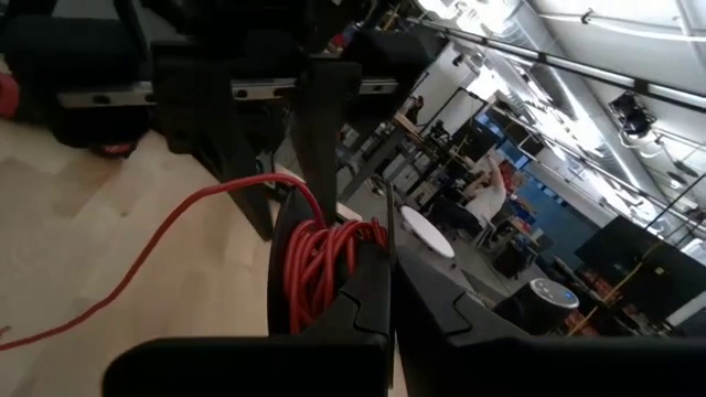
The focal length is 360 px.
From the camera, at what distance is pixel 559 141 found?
4931 mm

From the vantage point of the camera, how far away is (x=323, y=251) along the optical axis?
113mm

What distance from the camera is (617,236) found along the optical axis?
2385 millimetres

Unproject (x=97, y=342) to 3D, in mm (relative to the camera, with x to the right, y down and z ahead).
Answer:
(-224, 123, 306)

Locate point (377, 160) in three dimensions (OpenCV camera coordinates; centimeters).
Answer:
(17.6, -32.5, 292.4)

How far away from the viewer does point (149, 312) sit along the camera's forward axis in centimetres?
36.0

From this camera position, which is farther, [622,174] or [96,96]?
[622,174]

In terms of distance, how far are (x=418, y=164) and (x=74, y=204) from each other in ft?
14.266

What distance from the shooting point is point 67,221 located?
37.2 cm

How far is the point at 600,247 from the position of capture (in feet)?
8.010

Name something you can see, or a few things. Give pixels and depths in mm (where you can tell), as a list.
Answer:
- red wire (321, 265)
- wooden table (89, 222): 390 mm

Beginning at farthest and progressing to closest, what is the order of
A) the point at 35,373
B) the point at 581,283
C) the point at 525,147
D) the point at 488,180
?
the point at 525,147 > the point at 488,180 > the point at 581,283 > the point at 35,373

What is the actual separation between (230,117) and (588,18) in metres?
4.605

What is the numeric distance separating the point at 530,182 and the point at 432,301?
18.294 ft

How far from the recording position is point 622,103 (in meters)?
4.035

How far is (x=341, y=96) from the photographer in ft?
0.598

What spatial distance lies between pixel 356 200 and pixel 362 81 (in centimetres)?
339.5

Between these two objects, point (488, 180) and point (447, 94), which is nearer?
point (488, 180)
